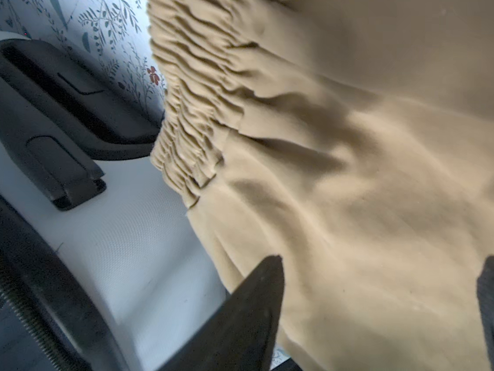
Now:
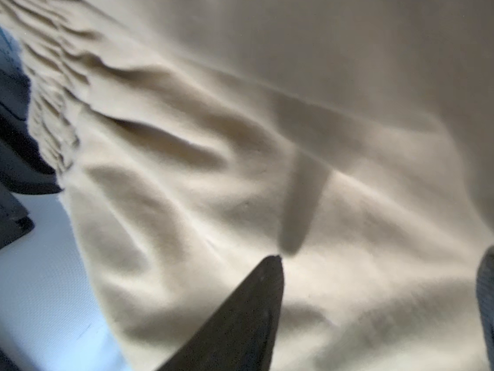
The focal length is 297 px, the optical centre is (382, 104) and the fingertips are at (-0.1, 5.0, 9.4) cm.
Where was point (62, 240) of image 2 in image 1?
[128, 201]
